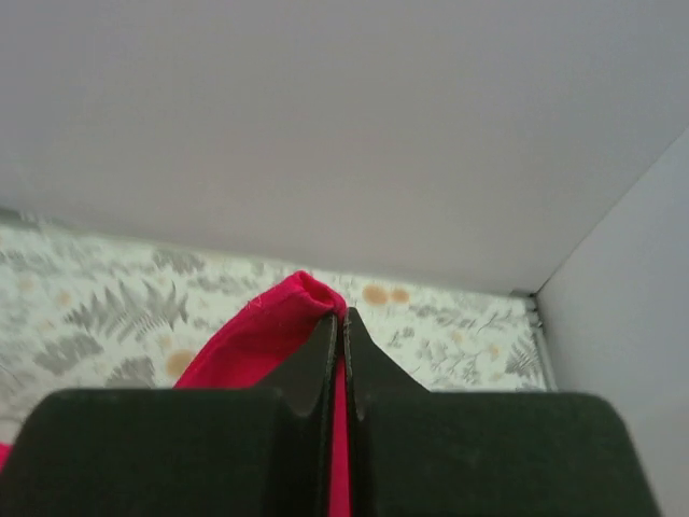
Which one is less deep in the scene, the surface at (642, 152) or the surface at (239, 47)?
The surface at (239, 47).
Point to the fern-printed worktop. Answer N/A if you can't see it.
(108, 307)
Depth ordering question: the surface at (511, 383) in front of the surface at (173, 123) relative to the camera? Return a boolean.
False
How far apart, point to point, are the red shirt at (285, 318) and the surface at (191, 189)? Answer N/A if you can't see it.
50.0 centimetres.
